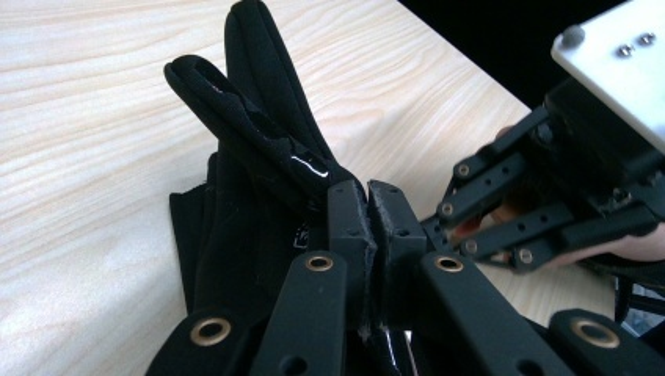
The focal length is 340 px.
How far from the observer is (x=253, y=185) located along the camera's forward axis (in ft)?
0.499

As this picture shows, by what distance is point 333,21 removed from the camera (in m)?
0.344

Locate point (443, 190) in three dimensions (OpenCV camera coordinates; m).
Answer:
(0.085, 0.002, 0.263)

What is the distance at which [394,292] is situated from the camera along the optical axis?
82 mm

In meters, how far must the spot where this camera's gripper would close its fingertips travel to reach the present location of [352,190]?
0.010

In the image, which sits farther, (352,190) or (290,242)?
(290,242)

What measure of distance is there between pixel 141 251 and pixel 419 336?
13.0cm

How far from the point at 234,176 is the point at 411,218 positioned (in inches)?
3.84

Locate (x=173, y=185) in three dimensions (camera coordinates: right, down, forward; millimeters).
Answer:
(-82, -1, 176)

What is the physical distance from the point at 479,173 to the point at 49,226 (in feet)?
0.655

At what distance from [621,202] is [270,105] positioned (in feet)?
0.501

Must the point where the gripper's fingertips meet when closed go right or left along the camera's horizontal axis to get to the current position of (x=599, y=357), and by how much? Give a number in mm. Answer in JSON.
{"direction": "right", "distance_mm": 29}

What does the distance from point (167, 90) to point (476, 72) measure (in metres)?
0.354

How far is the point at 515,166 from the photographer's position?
169 mm

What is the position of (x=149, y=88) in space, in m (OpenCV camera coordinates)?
(-0.111, -0.060, 0.205)

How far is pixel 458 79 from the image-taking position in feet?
1.264

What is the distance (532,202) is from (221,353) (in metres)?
0.175

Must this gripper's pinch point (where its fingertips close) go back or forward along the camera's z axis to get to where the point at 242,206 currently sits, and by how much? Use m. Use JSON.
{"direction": "forward", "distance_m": 0.040}

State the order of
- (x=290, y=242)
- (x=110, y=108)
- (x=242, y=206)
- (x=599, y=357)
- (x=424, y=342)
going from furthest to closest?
(x=110, y=108) > (x=242, y=206) > (x=290, y=242) > (x=424, y=342) > (x=599, y=357)

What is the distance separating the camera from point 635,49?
11.5 cm

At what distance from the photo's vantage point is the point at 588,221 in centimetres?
14.5

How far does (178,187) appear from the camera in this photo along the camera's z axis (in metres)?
0.176

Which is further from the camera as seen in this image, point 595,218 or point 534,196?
point 534,196

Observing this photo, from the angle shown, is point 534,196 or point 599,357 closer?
point 599,357

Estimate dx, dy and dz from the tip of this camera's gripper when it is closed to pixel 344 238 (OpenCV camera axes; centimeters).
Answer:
(-0.7, 0.4, -3.4)

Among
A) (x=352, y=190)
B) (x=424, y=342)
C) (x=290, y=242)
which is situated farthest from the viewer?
(x=290, y=242)

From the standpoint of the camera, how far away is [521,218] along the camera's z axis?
0.506 ft
